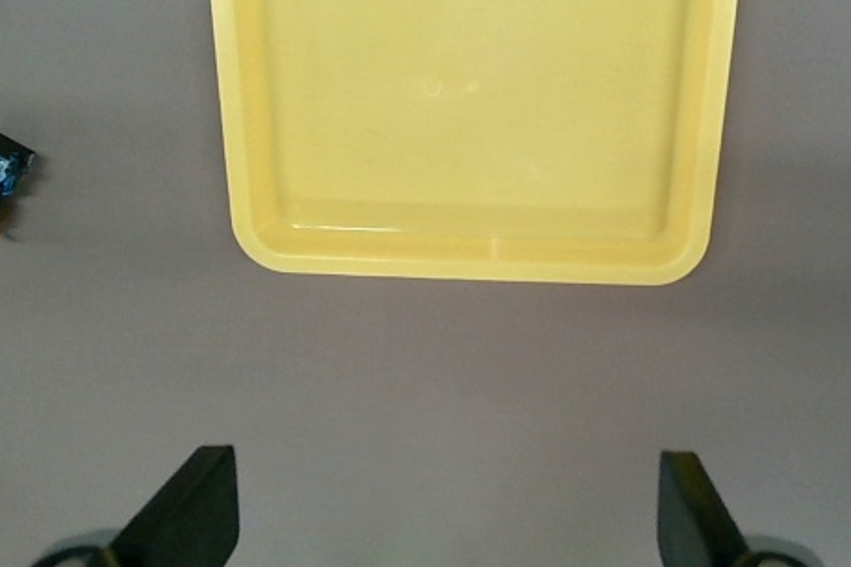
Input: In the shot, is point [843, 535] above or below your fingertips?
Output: In the shot, point [843, 535] is below the fingertips.
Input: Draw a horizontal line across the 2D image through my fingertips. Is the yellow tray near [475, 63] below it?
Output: No.
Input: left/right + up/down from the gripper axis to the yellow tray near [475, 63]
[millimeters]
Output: Aligning the claw with the yellow tray near [475, 63] in the gripper's frame takes 5 mm to the left and 117 mm up.
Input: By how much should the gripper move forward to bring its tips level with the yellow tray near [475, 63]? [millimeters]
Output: Along the gripper's pointing direction, the yellow tray near [475, 63] lies ahead of the fingertips by 344 mm.
